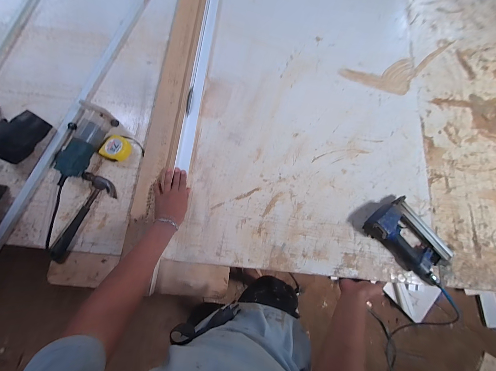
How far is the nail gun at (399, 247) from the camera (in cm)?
59.6
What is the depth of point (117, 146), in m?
0.626
